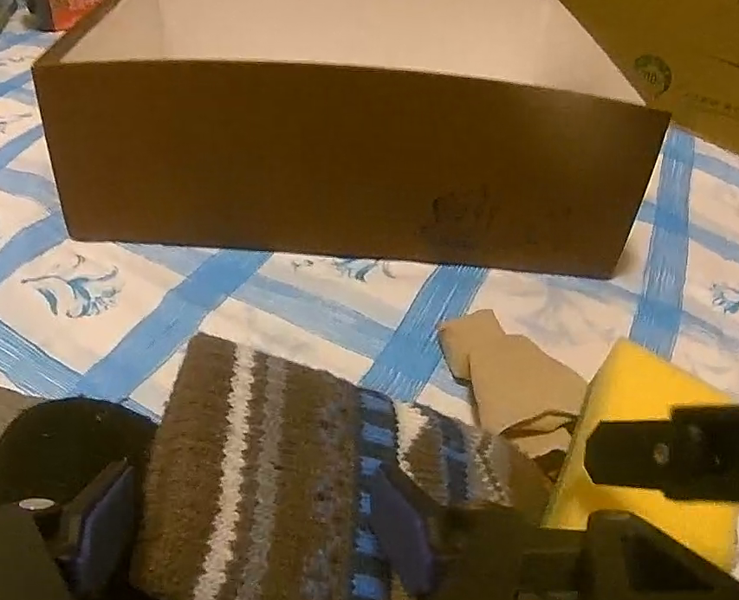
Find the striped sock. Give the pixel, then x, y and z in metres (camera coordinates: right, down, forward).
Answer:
(274, 487), at (-0.025, 0.050, 0.167)

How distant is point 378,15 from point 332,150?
242mm

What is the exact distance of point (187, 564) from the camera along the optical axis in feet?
0.461

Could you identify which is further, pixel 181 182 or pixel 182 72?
pixel 181 182

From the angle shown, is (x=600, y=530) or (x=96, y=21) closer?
(x=600, y=530)

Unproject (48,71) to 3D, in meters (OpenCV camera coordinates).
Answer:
(-0.162, -0.121, 0.290)

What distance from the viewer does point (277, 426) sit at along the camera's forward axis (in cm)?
18.0

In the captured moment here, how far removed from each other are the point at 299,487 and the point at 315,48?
0.446 metres

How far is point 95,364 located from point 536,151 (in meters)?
0.252

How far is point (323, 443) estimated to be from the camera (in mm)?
185

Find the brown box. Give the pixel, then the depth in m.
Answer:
(343, 176), 0.339 m

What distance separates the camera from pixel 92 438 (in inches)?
6.64

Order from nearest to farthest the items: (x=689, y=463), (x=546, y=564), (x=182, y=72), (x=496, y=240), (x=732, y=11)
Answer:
1. (x=546, y=564)
2. (x=689, y=463)
3. (x=182, y=72)
4. (x=496, y=240)
5. (x=732, y=11)

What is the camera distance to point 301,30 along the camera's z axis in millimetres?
515

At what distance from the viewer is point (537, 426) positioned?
0.262 meters

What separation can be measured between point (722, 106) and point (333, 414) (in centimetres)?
53.1

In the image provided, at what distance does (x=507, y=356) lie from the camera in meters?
0.301

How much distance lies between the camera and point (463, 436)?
21.9cm

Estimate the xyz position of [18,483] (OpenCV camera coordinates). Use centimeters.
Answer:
(-9.1, 4.9, 14.7)
